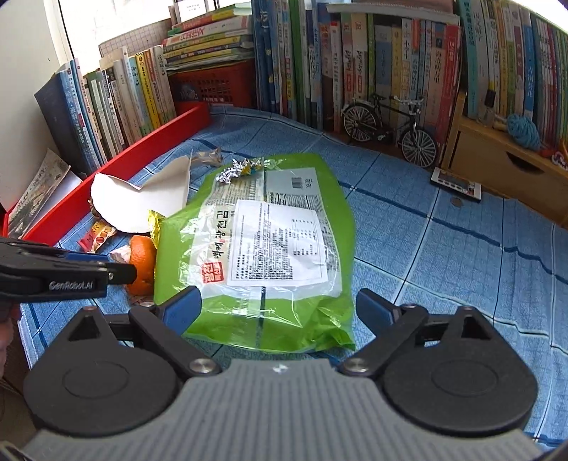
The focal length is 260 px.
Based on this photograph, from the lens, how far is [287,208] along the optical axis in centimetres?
26.7

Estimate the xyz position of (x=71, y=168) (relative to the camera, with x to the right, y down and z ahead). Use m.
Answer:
(-0.444, -0.121, 0.419)

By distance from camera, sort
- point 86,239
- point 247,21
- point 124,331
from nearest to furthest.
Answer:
1. point 124,331
2. point 86,239
3. point 247,21

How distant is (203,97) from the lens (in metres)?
0.514

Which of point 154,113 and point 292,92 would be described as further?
point 154,113

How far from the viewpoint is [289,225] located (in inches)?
9.72

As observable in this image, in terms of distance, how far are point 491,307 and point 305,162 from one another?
288 millimetres

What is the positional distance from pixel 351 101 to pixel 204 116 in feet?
0.989

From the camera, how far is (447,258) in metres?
0.243

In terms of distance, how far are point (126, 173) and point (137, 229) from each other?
0.162 meters

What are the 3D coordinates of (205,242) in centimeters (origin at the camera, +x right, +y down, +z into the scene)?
(-6.7, 1.5, 22.8)

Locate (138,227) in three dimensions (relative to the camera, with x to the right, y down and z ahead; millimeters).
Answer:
(-192, 2, 318)

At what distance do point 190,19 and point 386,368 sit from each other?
0.639 metres

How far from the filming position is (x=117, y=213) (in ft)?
1.068

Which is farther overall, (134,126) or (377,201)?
(134,126)

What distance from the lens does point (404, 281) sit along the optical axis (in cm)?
23.4

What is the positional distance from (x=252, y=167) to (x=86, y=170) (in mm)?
342

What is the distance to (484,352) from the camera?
0.161 feet

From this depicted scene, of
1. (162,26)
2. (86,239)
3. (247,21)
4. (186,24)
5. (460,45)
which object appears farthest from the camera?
(162,26)

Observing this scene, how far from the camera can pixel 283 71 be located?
40.5cm

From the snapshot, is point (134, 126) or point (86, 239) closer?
point (86, 239)

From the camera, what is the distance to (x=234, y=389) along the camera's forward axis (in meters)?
0.048

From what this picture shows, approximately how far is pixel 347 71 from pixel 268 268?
0.348 meters
